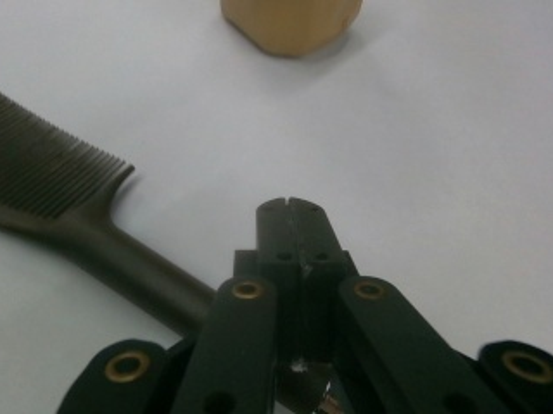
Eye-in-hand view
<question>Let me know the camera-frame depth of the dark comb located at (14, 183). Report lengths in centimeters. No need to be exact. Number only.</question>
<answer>14</answer>
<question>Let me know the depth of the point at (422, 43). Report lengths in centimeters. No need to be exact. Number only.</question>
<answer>26</answer>
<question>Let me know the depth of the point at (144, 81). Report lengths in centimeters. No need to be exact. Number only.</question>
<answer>19</answer>
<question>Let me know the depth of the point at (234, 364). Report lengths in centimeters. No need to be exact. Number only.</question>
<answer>5</answer>
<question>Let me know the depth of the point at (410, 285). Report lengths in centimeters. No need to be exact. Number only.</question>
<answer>16</answer>
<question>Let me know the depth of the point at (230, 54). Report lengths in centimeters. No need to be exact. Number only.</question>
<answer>21</answer>
